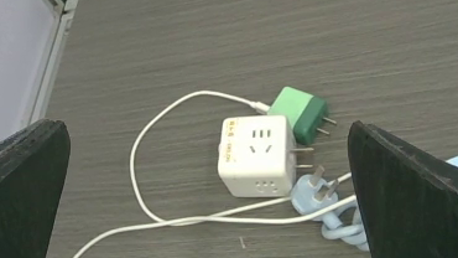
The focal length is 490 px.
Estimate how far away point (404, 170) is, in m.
0.106
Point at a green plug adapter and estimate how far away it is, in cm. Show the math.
Pixel: (305, 108)
Edges: (280, 92), (325, 134)
Apparent span = √((325 - 280)² + (134 - 92)²) = 62 px
Physical span ≈ 5.7 cm
Depth = focal length × physical span / apparent span = 490 × 5.7 / 62 = 45.0 cm
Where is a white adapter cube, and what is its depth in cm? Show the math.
Pixel: (258, 163)
Edges: (257, 115), (257, 196)
Apparent span = 196 - 115 = 81 px
Physical span ≈ 7.0 cm
Depth = focal length × physical span / apparent span = 490 × 7.0 / 81 = 42.3 cm
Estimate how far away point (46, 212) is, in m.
0.131
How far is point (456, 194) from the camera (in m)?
0.087
